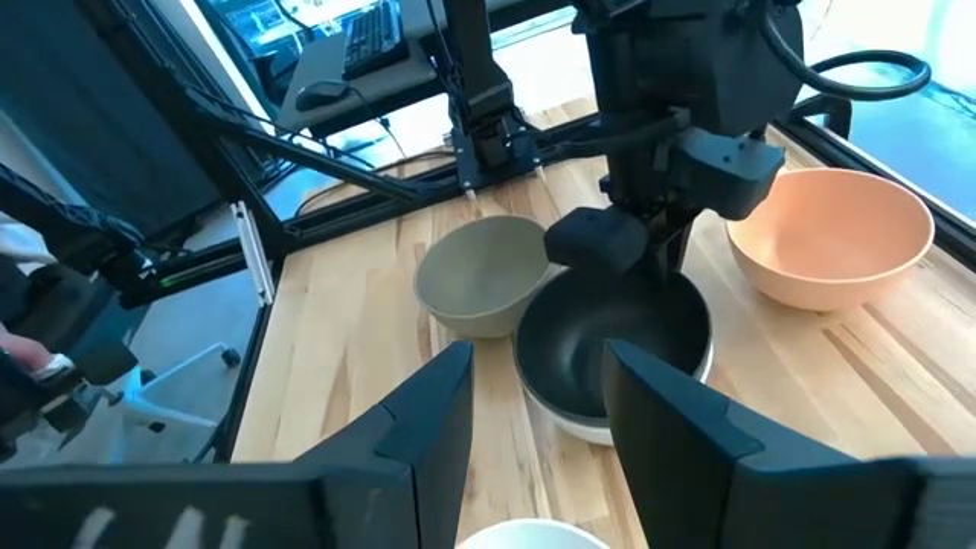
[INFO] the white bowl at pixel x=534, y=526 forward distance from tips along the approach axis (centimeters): 14.2
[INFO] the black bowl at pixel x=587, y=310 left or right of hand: right
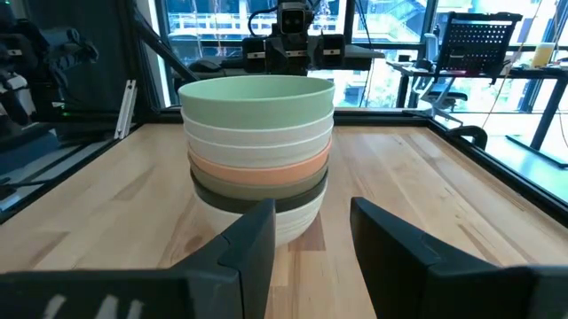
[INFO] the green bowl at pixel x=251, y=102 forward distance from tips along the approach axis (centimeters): 12.0
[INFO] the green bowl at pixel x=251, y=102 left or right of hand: left
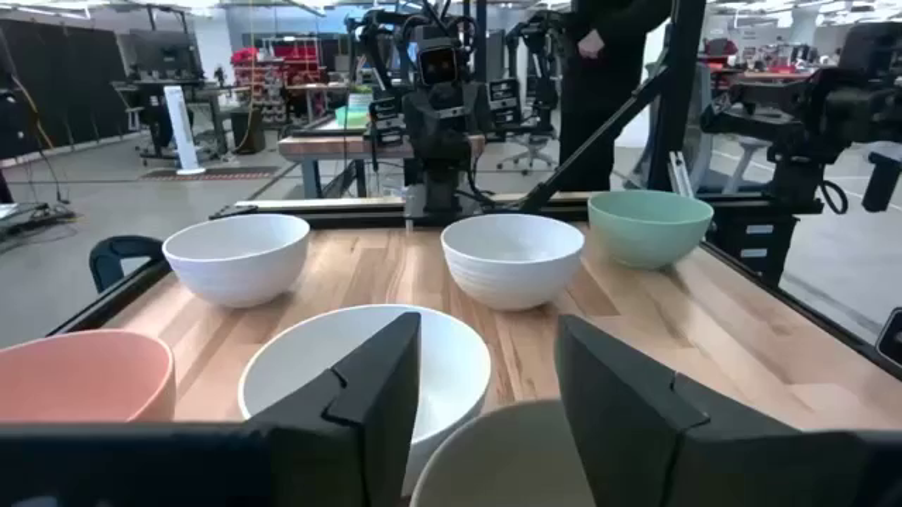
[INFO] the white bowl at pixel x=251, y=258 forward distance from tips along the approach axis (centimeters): 32.5
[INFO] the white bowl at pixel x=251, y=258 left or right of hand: left
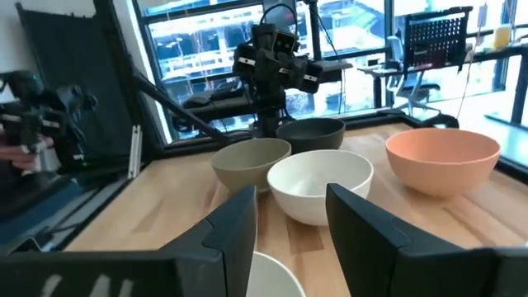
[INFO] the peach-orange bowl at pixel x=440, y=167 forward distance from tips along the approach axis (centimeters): 22.8
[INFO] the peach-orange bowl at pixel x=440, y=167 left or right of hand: right
